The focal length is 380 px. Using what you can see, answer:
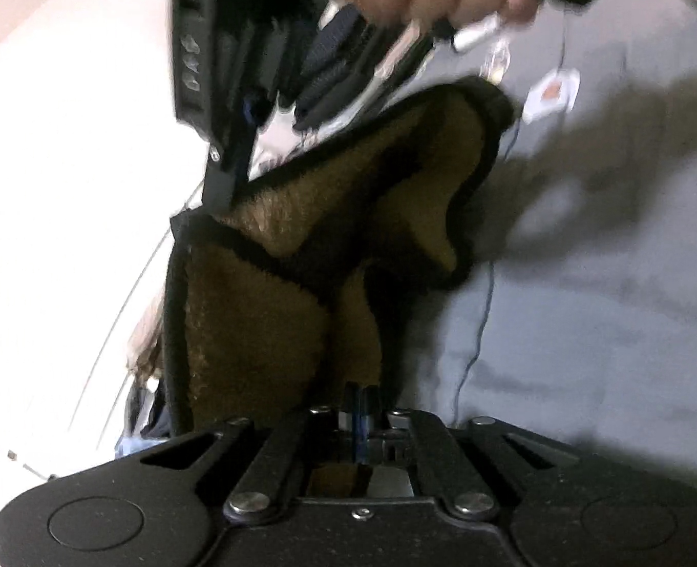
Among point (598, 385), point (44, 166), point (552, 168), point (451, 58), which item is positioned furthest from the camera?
point (44, 166)

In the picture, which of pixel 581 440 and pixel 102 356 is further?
pixel 102 356

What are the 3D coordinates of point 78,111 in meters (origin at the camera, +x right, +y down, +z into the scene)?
(-1.394, -0.894, 1.452)

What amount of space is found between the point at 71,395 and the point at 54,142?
1.229 m

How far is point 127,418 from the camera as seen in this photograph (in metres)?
1.307

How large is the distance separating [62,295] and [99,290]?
197 millimetres

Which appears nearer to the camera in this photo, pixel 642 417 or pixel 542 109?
pixel 642 417

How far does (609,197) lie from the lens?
0.459 ft

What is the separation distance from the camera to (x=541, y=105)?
8.99 inches

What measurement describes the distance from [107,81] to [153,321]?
1.354 m

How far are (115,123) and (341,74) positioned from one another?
148.5cm

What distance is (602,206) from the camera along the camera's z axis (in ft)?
0.464

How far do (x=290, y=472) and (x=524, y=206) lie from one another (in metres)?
0.182

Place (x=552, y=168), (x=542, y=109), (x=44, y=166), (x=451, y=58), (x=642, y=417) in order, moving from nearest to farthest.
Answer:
(x=642, y=417)
(x=552, y=168)
(x=542, y=109)
(x=451, y=58)
(x=44, y=166)

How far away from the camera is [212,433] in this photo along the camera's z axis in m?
0.086

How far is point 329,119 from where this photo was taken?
85.9 cm

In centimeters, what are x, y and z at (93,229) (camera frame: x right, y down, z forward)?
(-118.7, -25.9, 148.2)

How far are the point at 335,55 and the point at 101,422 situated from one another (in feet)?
5.643

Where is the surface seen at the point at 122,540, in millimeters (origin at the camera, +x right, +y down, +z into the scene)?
(-37, 41, 43)

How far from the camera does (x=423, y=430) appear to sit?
0.090m

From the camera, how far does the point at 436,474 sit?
67 mm

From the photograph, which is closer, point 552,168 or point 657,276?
point 657,276

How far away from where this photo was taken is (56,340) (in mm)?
1366
